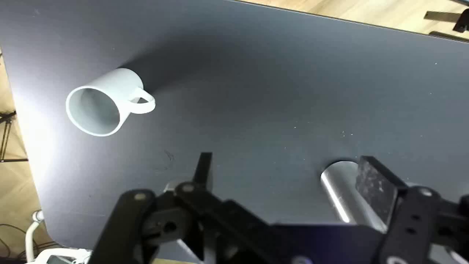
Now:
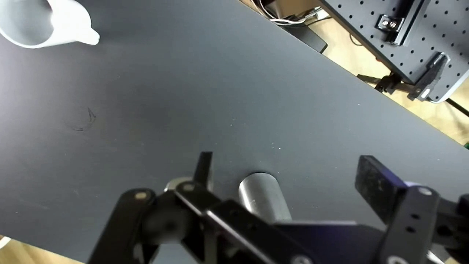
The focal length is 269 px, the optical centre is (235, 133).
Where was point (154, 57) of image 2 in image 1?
[205, 91]
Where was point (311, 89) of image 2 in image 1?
[374, 67]
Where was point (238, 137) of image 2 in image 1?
[306, 136]
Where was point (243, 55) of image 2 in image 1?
[290, 58]
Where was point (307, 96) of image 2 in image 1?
[371, 75]
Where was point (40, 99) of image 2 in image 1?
[127, 154]
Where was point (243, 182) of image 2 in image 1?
[323, 175]
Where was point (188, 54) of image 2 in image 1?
[234, 77]
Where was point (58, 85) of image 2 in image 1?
[136, 140]
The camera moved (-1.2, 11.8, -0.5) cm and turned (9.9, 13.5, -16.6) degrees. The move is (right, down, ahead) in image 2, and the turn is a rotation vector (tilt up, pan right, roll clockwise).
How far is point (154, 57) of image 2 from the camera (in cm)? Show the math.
Match in image 1: (205, 91)
Lens distortion: small
Corrected for the turn = (205, 91) rotated by (-9.9, -13.5, 16.6) degrees = (147, 120)
Disparity in y = 120 − 57 = 63 px
Pixels from centre = 120 − 133 = -13 px
Depth = (focal length × move down − pixels from centre × move ahead) ÷ disparity = (269 × 11.8 − (-13) × (-0.5)) ÷ 63 = (3174.2 − 6.5) ÷ 63 = 3167.7 ÷ 63 = 50.3 cm
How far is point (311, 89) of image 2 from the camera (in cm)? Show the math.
Match in image 1: (374, 67)
Lens distortion: small
Corrected for the turn = (374, 67) rotated by (-9.9, -13.5, 16.6) degrees = (305, 147)
Disparity in y = 147 − 89 = 58 px
Pixels from centre = 147 − 133 = 14 px
Depth = (focal length × move down − pixels from centre × move ahead) ÷ disparity = (269 × 11.8 − 14 × (-0.5)) ÷ 58 = (3174.2 − (-7)) ÷ 58 = 3181.2 ÷ 58 = 54.8 cm
